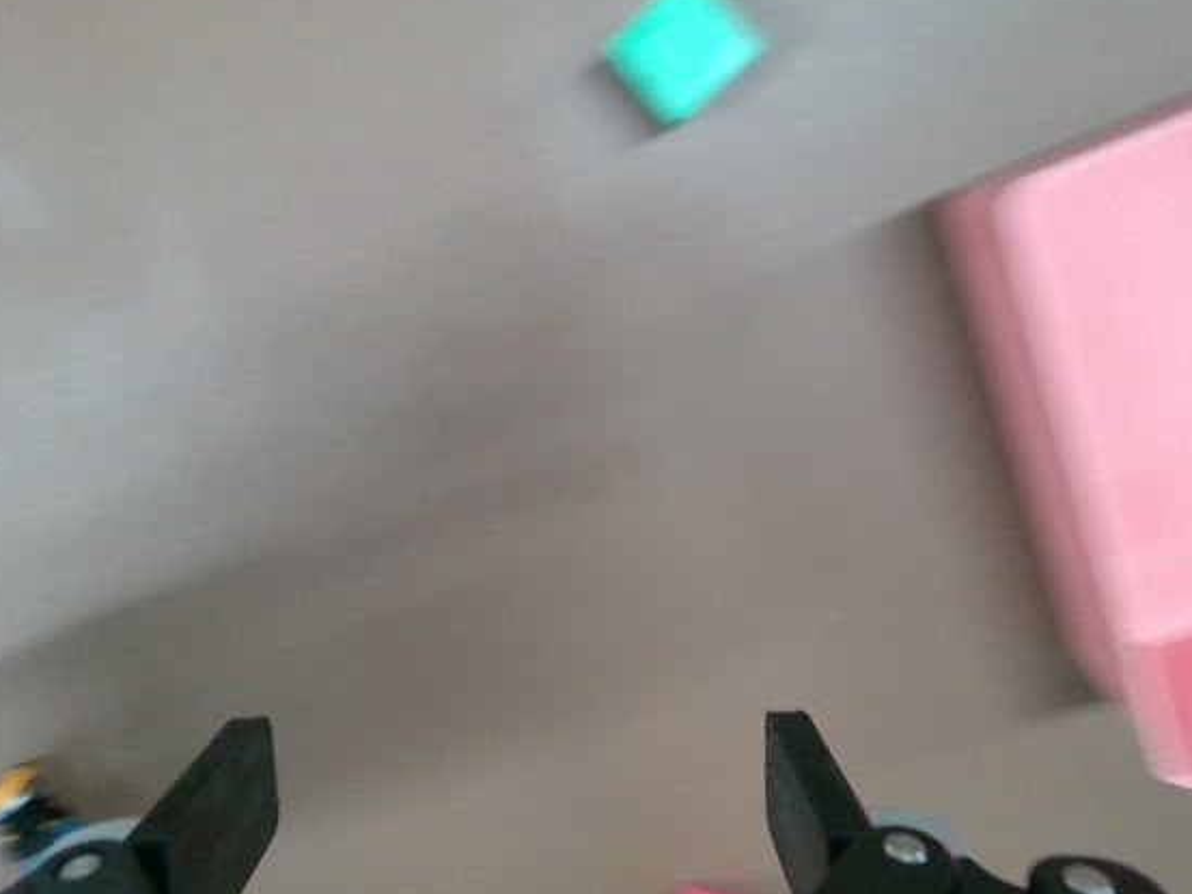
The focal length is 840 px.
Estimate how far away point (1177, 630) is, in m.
0.499
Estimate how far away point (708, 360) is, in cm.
47.1
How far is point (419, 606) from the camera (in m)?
0.527
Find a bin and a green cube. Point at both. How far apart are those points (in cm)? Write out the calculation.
Bin: at (1121, 397), depth ≈ 46.2 cm
Green cube: at (680, 46), depth ≈ 37.8 cm
Offset across the image ≈ 30.2 cm
Depth offset = 46.2 − 37.8 = 8.4 cm
Total distance = √(offset across the image² + depth offset²) = √(30.2² + 8.4²) = 31.3 cm
